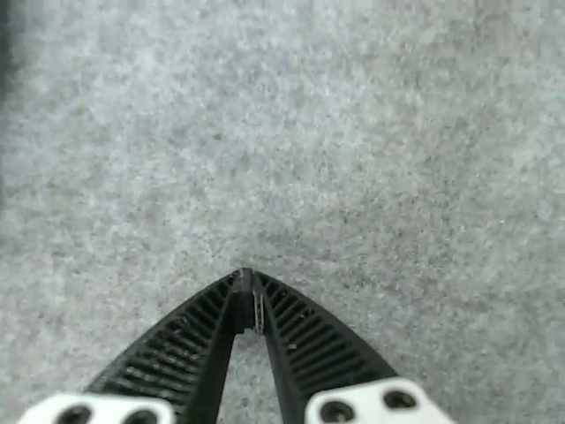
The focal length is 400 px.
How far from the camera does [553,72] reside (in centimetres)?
12.7

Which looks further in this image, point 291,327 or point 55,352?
point 55,352

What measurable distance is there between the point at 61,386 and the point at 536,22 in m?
0.19

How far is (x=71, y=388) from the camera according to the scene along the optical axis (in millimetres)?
125

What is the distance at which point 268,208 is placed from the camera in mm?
124

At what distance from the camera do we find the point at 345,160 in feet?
0.41

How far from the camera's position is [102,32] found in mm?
120

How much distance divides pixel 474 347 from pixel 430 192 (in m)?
0.05

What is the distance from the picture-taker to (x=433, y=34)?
12.4 centimetres

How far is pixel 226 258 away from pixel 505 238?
88mm

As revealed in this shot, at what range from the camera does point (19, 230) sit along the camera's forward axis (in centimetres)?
12.2

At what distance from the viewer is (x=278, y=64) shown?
0.401 ft

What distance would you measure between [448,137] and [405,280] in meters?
0.05

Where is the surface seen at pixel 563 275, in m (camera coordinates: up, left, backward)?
(-0.021, -0.094, -0.129)

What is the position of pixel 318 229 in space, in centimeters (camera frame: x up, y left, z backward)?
(-0.6, -1.4, -12.5)

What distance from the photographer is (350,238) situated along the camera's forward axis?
12.6 cm

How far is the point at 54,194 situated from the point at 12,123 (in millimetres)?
24

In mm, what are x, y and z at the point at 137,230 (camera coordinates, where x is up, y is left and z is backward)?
(-6, 41, -123)

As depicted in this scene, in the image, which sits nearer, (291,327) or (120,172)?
(291,327)

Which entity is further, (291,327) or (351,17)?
(351,17)

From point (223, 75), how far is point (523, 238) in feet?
0.35
